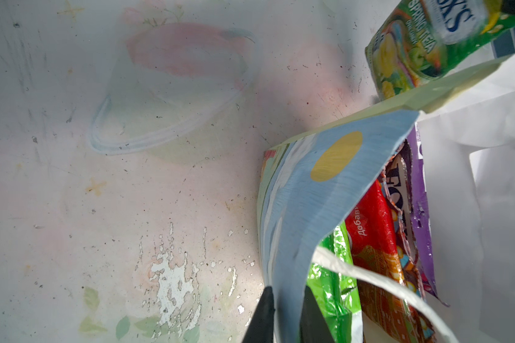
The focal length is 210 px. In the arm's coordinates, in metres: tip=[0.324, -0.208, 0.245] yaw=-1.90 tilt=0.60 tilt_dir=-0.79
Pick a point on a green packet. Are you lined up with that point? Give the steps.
Green packet: at (328, 292)
Where the gripper would land, going straight down: (286, 289)
Gap right in the picture ≈ 0.037 m
Gap up in the picture ≈ -0.019 m
Picture right, in the arm's axes = (cos(yaw), sin(yaw)) = (cos(-1.90), sin(-1.90)) = (-0.323, -0.946)
Picture up, in the arm's axes = (-sin(yaw), cos(yaw)) = (0.946, -0.323)
Move = gap right * picture right + gap up * picture up = 0.037 * (-0.323, -0.946) + (-0.019) * (0.946, -0.323) = (-0.030, -0.029) m
Goal = tip + move = (0.324, -0.208) + (-0.030, -0.029) = (0.294, -0.237) m
Length of the move = sqrt((-0.030)^2 + (-0.029)^2) = 0.042 m
Lined up (within 0.02 m)? 0.042 >= 0.02, so no
